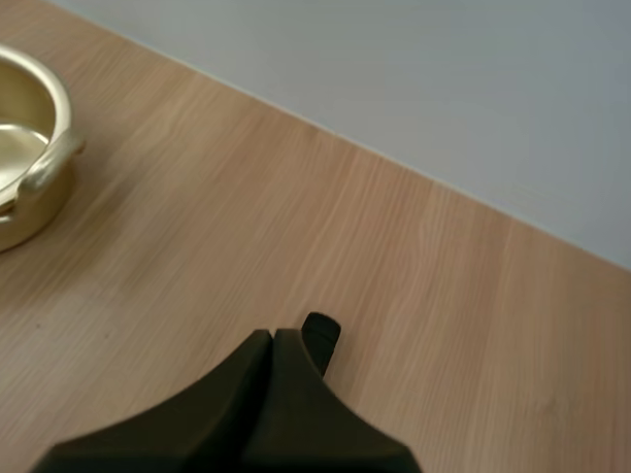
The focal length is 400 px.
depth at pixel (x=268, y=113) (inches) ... 15.7
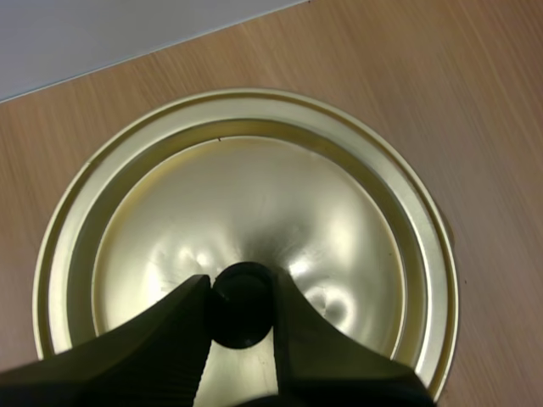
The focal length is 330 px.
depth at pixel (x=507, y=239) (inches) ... 10.1
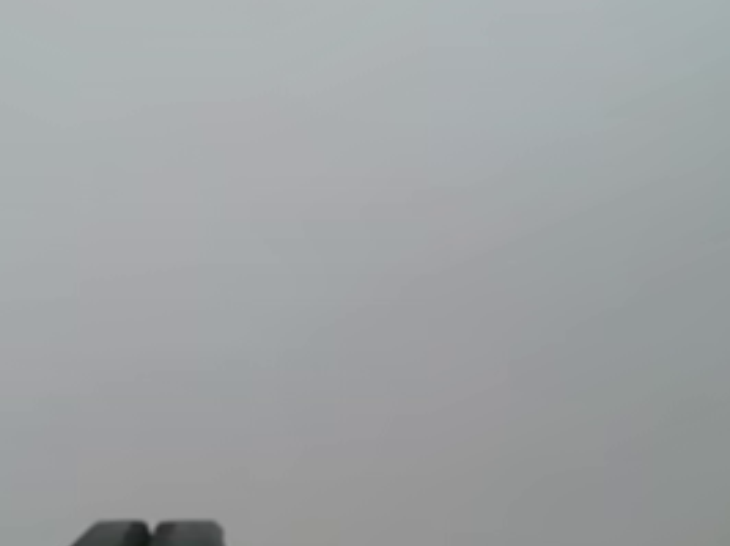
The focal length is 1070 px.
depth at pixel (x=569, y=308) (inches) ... 17.3
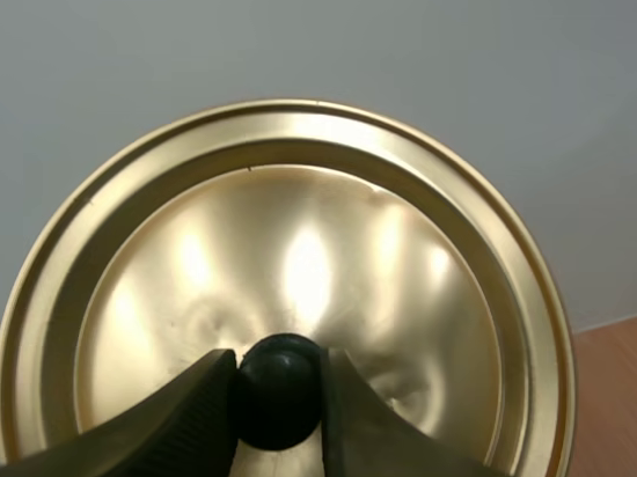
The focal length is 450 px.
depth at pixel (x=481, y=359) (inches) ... 5.9
